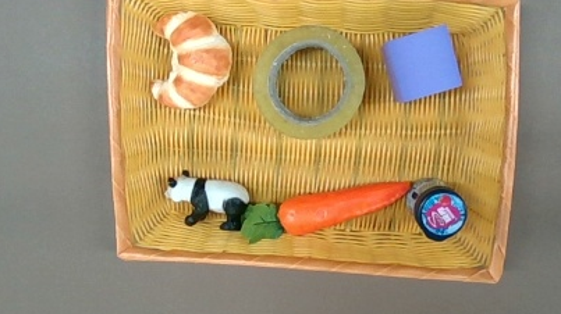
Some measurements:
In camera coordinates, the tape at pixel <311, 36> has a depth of 53.0cm.
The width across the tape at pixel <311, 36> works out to 11.0cm.
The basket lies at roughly 57.9cm from the camera.
